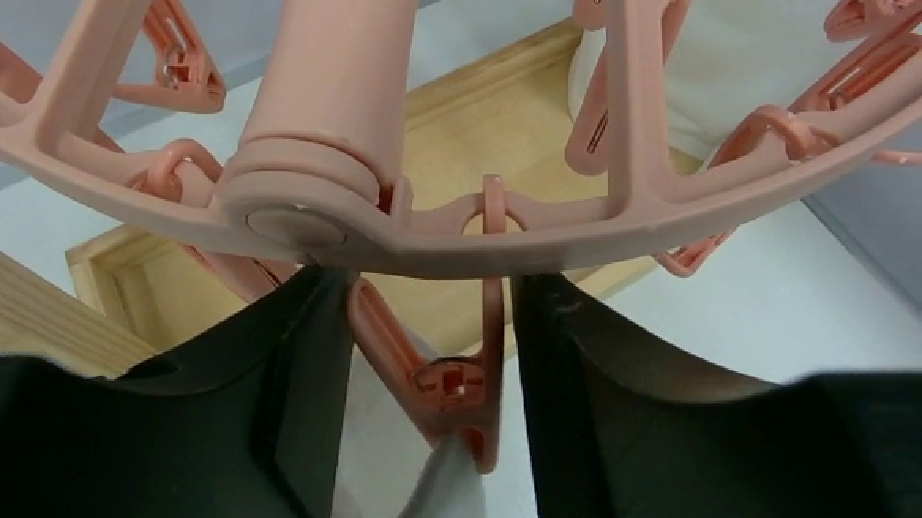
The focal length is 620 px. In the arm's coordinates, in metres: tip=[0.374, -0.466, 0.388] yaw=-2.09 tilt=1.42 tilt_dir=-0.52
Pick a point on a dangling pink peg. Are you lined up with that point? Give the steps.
Dangling pink peg: at (457, 382)
Where the gripper would land, going straight down: (420, 453)
Offset right in the image: about 0.006 m
Offset up in the image: about -0.029 m, ignoring height (the point only appears above the landing spot because of the viewpoint)
Image right, in the arm's axes = (cos(yaw), sin(yaw)) = (cos(-2.09), sin(-2.09)) = (-0.496, -0.868)
Image up, in the arm's axes = (-sin(yaw), cos(yaw)) = (0.868, -0.496)
Move = offset right * image right + offset up * image up = 0.006 * (-0.496, -0.868) + (-0.029) * (0.868, -0.496) = (-0.028, 0.009) m
Target = tip + move = (0.374, -0.466) + (-0.028, 0.009) = (0.346, -0.457) m
Length of the move = sqrt((-0.028)^2 + 0.009^2) = 0.029 m
Lined up (within 0.02 m)? 0.029 >= 0.02, so no
